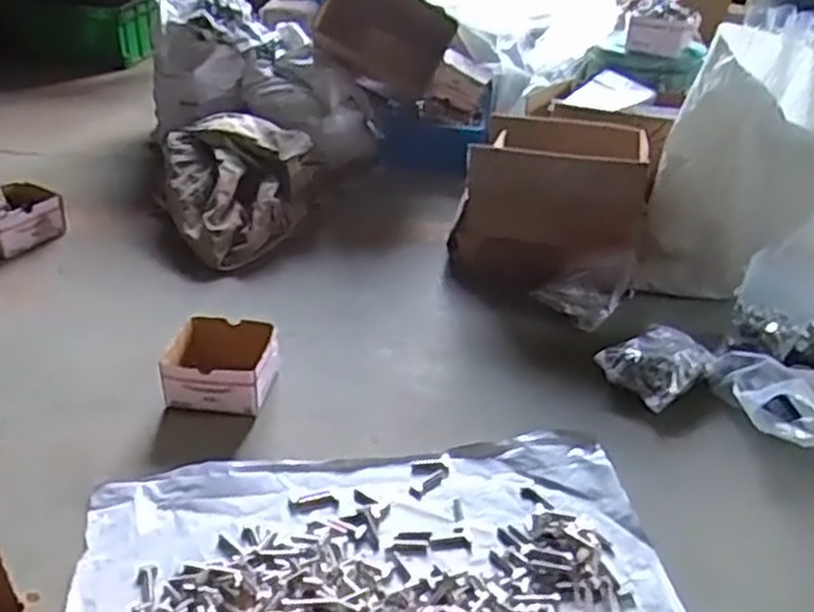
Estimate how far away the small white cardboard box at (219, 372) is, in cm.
124.1
